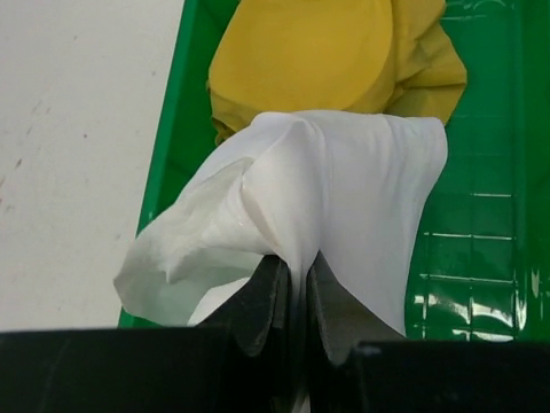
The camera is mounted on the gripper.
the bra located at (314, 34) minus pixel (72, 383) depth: 27.2 centimeters.
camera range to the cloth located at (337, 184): 14.5 centimeters.
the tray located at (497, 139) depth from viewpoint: 28.6 centimeters.
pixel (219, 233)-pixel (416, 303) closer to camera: Pixel (219, 233).
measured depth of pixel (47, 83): 43.1 centimeters.
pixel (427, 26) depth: 28.7 centimeters.
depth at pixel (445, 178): 29.2 centimeters.
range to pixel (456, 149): 29.3 centimeters.
